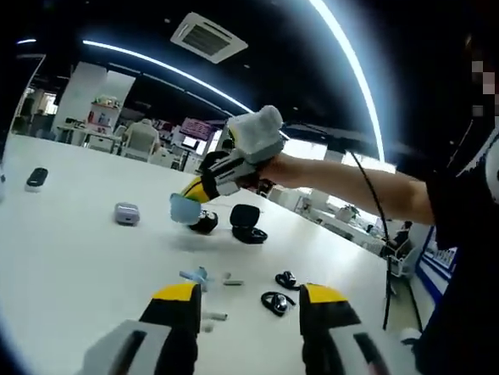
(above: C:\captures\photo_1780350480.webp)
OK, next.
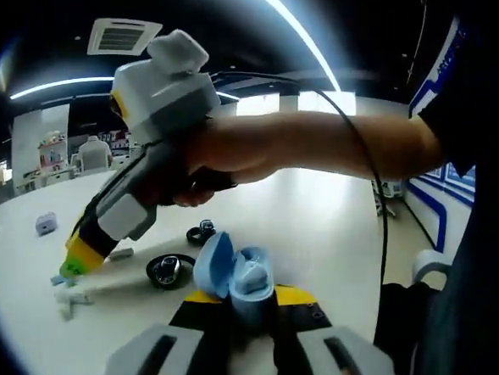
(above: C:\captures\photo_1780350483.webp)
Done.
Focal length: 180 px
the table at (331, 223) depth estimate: 24 centimeters
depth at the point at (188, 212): 26 centimeters
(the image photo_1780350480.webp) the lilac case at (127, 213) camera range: 24 centimeters
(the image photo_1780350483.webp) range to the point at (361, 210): 29 centimeters
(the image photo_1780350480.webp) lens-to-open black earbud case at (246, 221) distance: 42 centimeters
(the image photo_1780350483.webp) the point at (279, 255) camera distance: 16 centimeters
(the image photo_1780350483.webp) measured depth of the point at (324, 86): 374 centimeters
